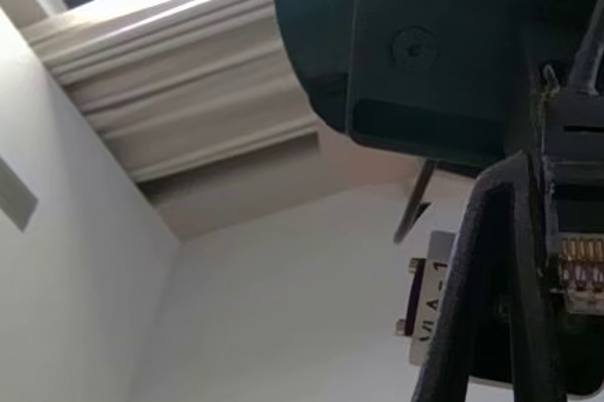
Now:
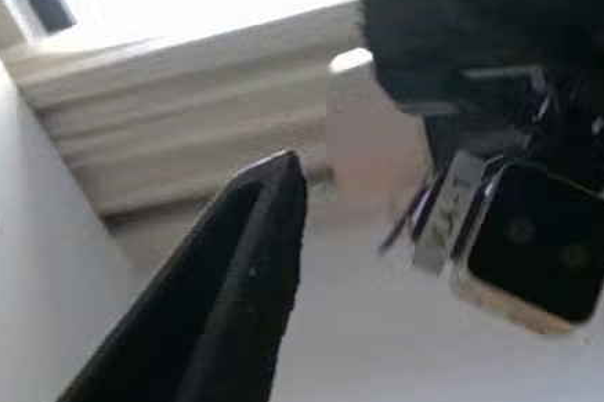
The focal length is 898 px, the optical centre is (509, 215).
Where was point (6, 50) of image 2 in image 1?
[28, 28]
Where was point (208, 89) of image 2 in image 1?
[230, 51]
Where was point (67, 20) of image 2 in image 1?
out of view
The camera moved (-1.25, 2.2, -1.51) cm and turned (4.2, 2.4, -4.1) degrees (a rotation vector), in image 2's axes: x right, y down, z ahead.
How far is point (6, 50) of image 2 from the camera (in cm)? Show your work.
Same point in image 1: (28, 28)
Lens distortion: small
With the camera's turn undone = (28, 28) rotated by (-4.2, -2.4, 4.1) degrees = (-2, 57)
Parallax in x = -2 - 6 = -8 px, too small to triangulate
Depth by eye ~ 262.4 cm
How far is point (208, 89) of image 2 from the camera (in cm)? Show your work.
Same point in image 1: (230, 51)
Lens distortion: small
With the camera's turn undone = (230, 51) rotated by (-4.2, -2.4, 4.1) degrees = (202, 96)
Parallax in y = 96 - 89 = 7 px, too small to triangulate
Depth by eye ~ 266.9 cm
